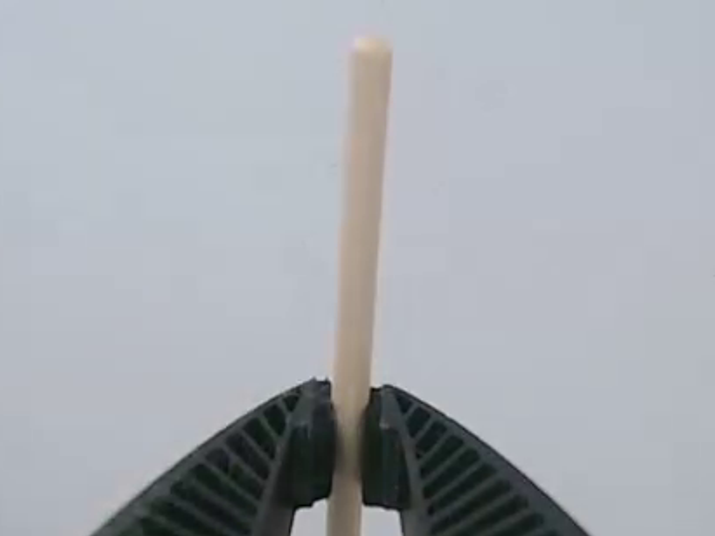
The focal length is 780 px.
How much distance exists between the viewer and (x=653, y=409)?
0.31 metres

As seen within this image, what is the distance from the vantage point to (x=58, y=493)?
1.303 feet

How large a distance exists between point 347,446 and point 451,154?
20.5 centimetres

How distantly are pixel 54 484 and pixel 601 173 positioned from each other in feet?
0.97

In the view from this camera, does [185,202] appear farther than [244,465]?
Yes

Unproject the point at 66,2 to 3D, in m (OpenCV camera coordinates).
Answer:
(-0.127, -0.117, 0.354)

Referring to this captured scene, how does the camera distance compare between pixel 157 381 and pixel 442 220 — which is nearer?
pixel 442 220

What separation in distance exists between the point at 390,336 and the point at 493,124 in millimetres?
99

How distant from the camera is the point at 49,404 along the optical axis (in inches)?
15.39

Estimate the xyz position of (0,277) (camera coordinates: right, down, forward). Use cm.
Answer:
(-16.9, 0.4, 38.7)

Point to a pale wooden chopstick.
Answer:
(360, 213)

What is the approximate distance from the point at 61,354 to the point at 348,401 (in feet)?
0.96

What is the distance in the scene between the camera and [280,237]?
0.34 meters

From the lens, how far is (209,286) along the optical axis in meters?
0.36

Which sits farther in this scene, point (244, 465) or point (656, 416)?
point (656, 416)

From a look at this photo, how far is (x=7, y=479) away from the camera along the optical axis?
0.41 metres

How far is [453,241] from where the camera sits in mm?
321

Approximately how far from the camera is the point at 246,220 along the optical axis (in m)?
0.35
